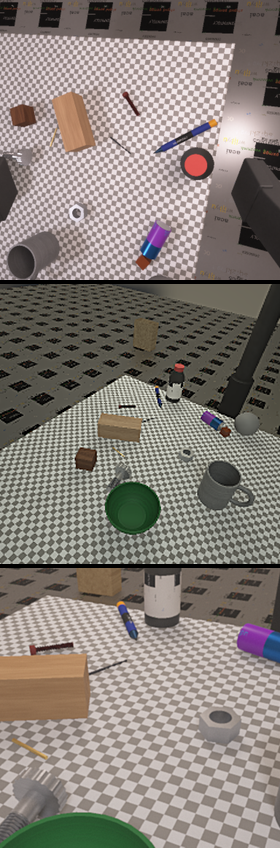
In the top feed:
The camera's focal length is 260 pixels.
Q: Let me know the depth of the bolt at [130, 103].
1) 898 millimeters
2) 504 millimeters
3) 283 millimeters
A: 2
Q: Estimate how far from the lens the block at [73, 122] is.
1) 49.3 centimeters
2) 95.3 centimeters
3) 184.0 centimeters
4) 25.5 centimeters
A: 1
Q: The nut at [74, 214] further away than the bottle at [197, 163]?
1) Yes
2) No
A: 1
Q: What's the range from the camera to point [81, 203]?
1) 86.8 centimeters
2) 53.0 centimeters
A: 2
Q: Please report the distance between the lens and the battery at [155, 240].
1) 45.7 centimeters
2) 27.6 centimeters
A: 1
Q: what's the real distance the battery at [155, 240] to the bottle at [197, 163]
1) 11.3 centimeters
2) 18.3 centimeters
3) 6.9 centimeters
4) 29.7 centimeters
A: 2
